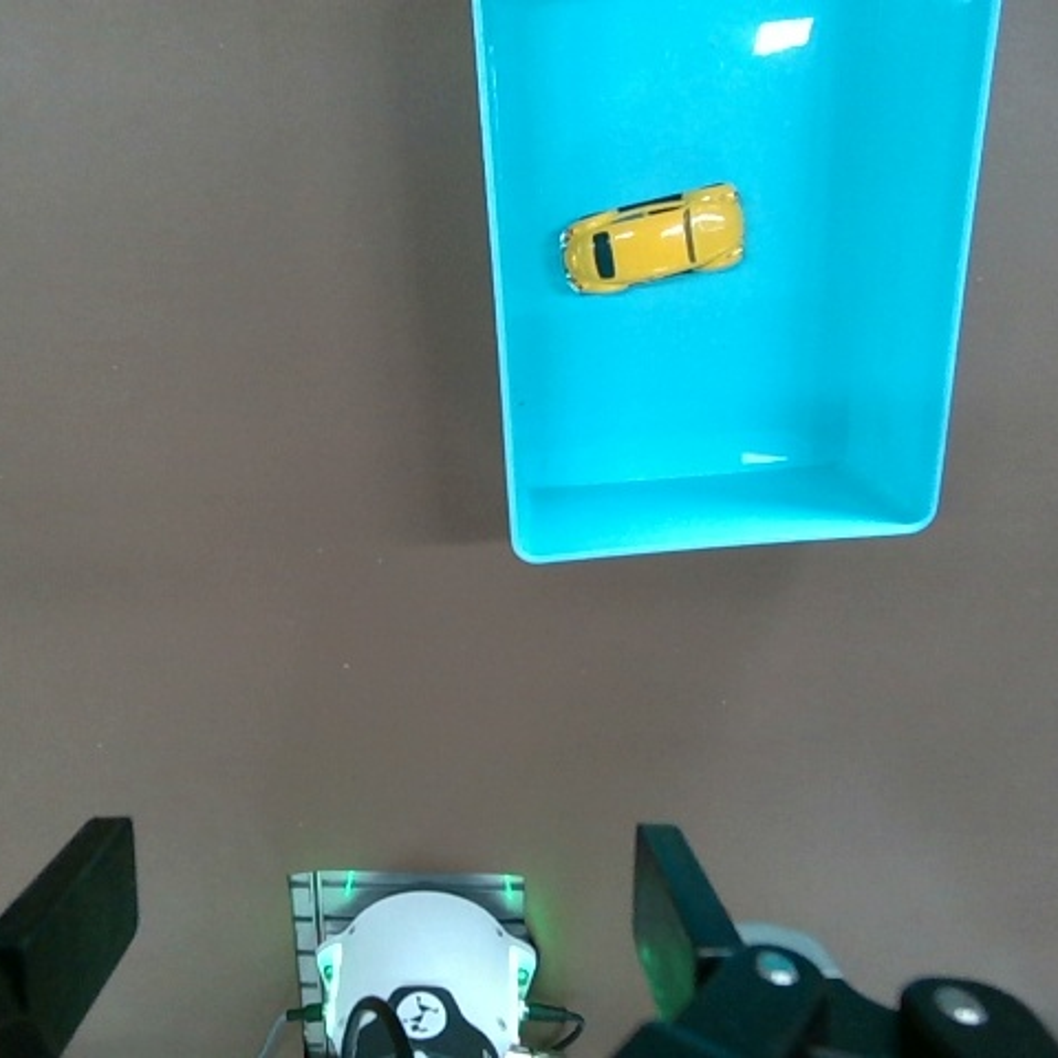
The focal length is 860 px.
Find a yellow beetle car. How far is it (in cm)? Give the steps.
Position in the image: (622, 247)
Endpoints: (566, 264), (743, 220)
Apparent size = sqrt((743 - 566)**2 + (264 - 220)**2) = 182 px
Real size ~ 10.5 cm
Distance = focal length * real size / apparent size = 860 * 10.5 / 182 = 49.6 cm
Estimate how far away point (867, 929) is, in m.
0.72
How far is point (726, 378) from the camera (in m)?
0.55
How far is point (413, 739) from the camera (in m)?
0.66
